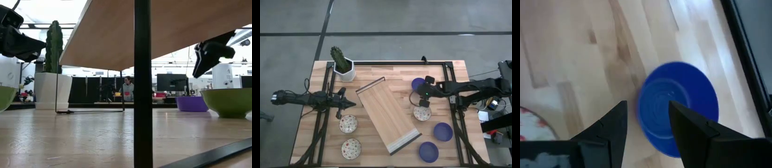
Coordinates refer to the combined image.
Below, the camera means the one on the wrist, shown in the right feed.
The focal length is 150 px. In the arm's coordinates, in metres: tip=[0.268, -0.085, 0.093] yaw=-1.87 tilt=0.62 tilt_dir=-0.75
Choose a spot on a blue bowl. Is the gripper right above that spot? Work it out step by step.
Blue bowl: at (662, 104)
Going straight down, the gripper lands at: (622, 112)
Offset right in the picture ~ 0.062 m
Offset up in the picture ~ 0.011 m
Picture right, in the arm's axes = (cos(yaw), sin(yaw)) = (cos(-1.87), sin(-1.87)) = (-0.295, -0.956)
Picture up, in the arm's axes = (-sin(yaw), cos(yaw)) = (0.956, -0.295)
Move = offset right * picture right + offset up * picture up = 0.062 * (-0.295, -0.956) + 0.011 * (0.956, -0.295) = (-0.008, -0.063) m
Goal = tip + move = (0.268, -0.085) + (-0.008, -0.063) = (0.260, -0.148) m
Distance to move = sqrt((-0.008)**2 + (-0.063)**2) = 0.064 m
Lined up (within 0.02 m)? 0.064 >= 0.02, so no
